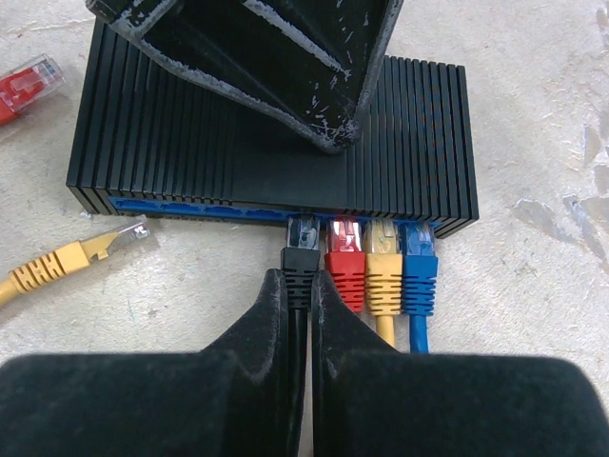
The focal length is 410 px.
The direct distance between the black plug at (302, 250) and the switch at (179, 142) works out to 5 cm.
Out of the loose yellow plug at (75, 256) and the point at (562, 262), the one further from the camera is the point at (562, 262).
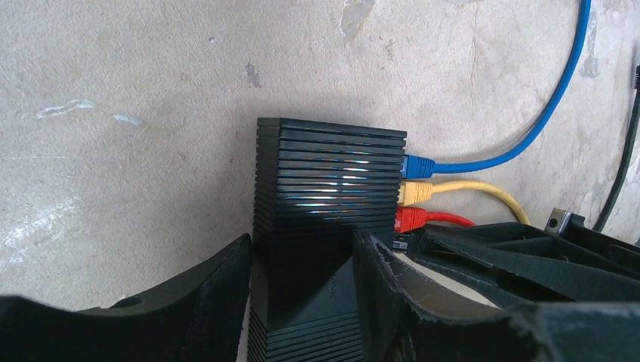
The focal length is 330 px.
The direct distance between the switch at (328, 174) and the point at (563, 136) works out to 25 cm.
Out of the point at (554, 292) and the point at (121, 305), the one further from the camera is the point at (554, 292).
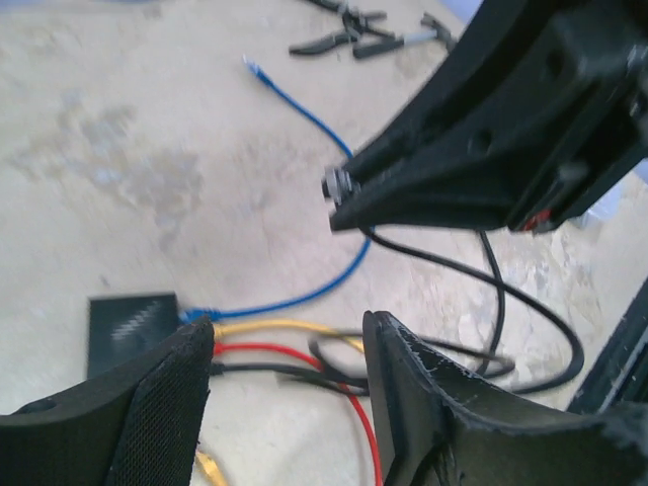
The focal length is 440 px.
The direct distance between the switch at (131, 328) and the point at (252, 176) works out to 20 cm.
Out of the point at (292, 141) and the switch at (131, 328), the one further from the camera is the point at (292, 141).
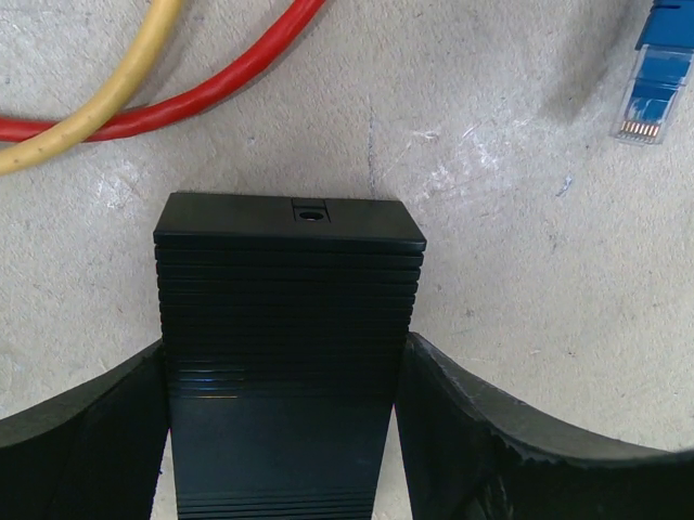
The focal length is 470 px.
The direct distance between the blue plug at (660, 87) and the point at (123, 28) works out to 13 cm.
Out of the blue plug at (660, 87) and the point at (659, 164), the one further from the camera is the point at (659, 164).
